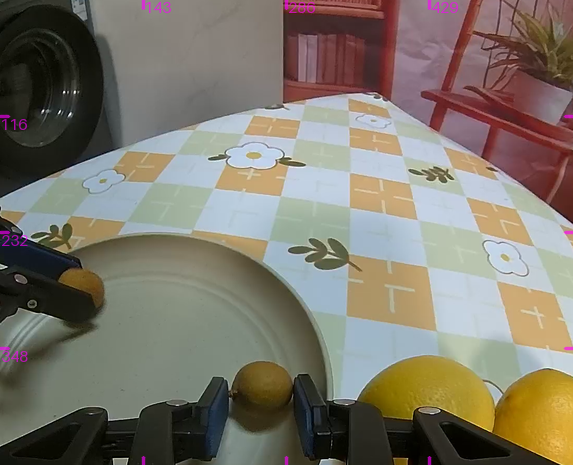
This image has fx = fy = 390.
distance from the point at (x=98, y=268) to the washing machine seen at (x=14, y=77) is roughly 39.7 inches
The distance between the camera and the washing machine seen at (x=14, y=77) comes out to 32.8 inches.
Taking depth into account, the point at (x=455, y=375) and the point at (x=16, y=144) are 39.4 inches apart.
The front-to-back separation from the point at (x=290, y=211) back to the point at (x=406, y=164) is 3.0 inches.
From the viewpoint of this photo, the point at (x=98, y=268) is 8.5 inches away.
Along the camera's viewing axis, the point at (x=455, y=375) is 5.2 inches out.
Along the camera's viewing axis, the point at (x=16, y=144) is 30.3 inches out.
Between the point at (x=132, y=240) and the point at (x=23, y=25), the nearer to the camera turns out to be the point at (x=132, y=240).
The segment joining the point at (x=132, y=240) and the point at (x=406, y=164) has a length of 10.5 inches.
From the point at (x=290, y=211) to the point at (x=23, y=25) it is 35.5 inches.
